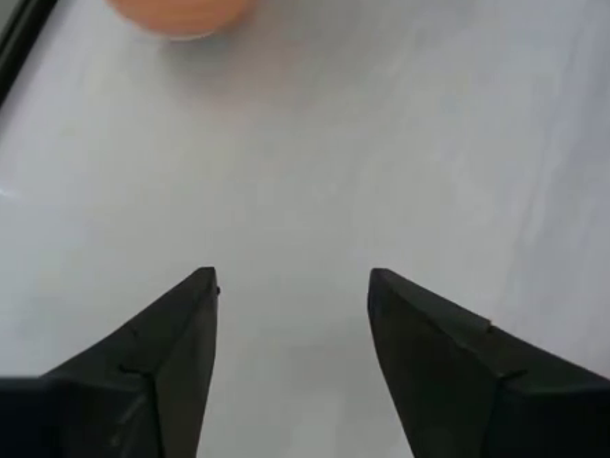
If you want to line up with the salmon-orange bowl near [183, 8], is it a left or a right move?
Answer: left
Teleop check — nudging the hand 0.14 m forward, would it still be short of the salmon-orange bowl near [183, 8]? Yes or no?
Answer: yes
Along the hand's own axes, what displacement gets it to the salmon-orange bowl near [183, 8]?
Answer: left 0.060 m; up 0.081 m; forward 0.206 m
